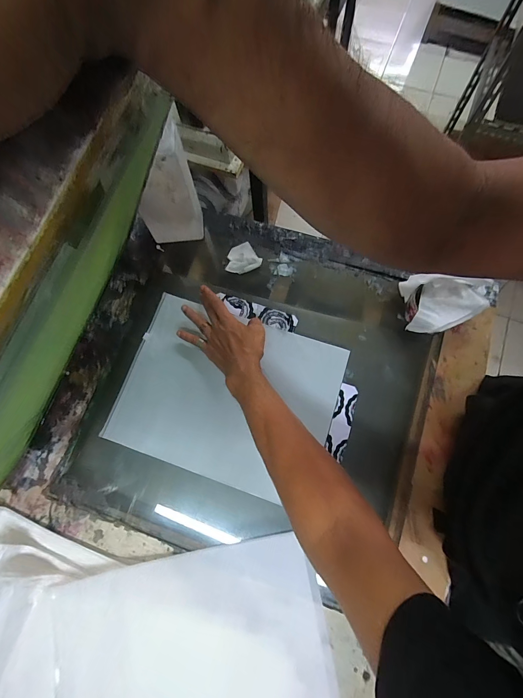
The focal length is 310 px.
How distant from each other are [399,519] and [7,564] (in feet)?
1.805

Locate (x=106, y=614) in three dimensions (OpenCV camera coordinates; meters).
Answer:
(-0.212, 0.364, 0.428)

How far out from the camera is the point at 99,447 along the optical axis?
508 millimetres

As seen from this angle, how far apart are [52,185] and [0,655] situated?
593mm

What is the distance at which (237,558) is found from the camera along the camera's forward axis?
0.459m

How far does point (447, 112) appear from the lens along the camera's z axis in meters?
1.763

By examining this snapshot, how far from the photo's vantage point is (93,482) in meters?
0.498

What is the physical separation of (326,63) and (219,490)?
49.8cm

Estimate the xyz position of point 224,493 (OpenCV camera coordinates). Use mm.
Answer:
(-57, 222, 481)

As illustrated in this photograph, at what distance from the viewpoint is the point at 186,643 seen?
42.9 centimetres

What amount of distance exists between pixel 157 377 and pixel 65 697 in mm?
427

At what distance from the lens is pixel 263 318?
0.559 metres

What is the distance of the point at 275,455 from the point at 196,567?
0.248m

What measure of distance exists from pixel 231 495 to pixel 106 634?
0.777 feet

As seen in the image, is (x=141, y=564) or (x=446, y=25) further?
(x=446, y=25)

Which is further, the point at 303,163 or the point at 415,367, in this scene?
the point at 415,367

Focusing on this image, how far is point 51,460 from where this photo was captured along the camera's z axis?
503mm

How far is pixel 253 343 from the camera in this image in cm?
46.4

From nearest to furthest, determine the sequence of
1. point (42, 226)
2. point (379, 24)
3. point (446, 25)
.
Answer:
point (42, 226) < point (446, 25) < point (379, 24)

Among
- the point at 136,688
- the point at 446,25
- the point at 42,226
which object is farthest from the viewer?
the point at 446,25

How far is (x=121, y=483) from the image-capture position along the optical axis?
496 mm

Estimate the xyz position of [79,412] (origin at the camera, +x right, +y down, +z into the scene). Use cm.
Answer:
(-30.6, 10.6, 52.3)

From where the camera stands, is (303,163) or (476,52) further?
(476,52)
